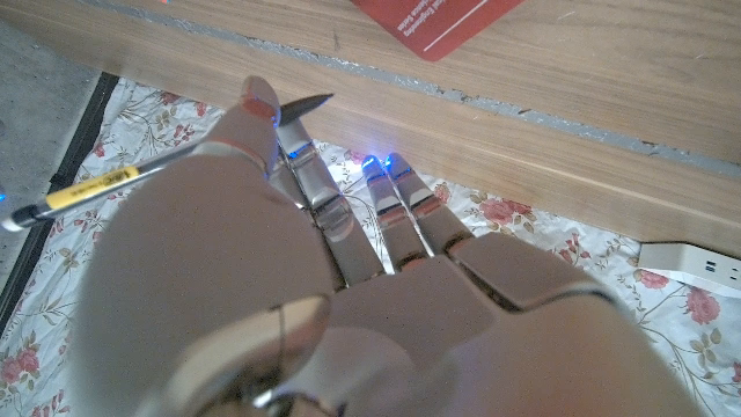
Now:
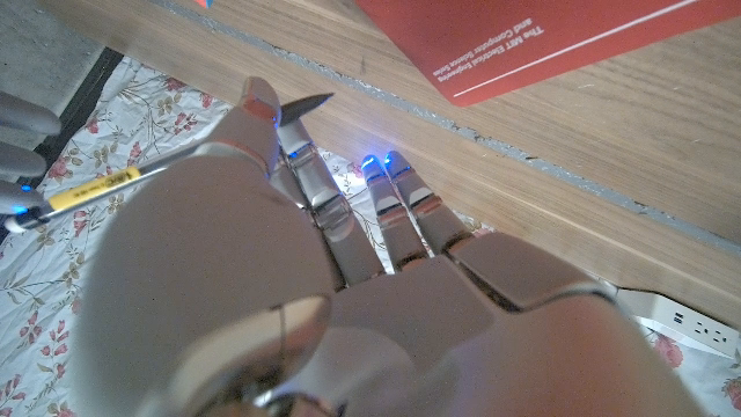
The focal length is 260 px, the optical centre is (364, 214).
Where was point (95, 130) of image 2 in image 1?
[102, 153]
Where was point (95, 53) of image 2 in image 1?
[93, 80]
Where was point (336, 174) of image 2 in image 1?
[334, 164]
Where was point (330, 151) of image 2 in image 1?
[325, 141]
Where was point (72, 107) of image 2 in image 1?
[78, 134]
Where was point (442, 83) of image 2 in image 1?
[410, 38]
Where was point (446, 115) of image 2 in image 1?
[428, 79]
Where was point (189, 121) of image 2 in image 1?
[187, 131]
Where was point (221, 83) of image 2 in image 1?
[211, 89]
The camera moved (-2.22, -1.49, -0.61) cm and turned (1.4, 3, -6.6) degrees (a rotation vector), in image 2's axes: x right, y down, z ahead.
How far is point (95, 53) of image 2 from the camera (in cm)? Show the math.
In image 1: (93, 80)
Lens distortion: small, but non-square pixels can throw off triangulation
Depth ≈ 64.2 cm
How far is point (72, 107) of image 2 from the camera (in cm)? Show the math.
In image 1: (78, 134)
Lens distortion: small, but non-square pixels can throw off triangulation
Depth ≈ 62.3 cm
